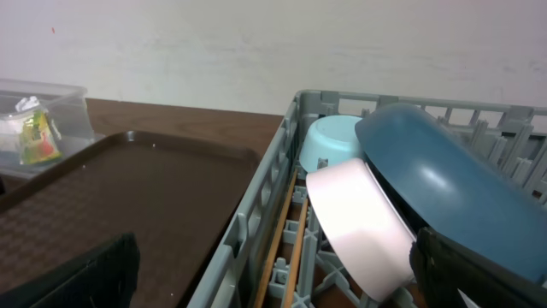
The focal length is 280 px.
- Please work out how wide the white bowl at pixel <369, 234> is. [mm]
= 50
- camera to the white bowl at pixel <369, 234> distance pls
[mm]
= 187
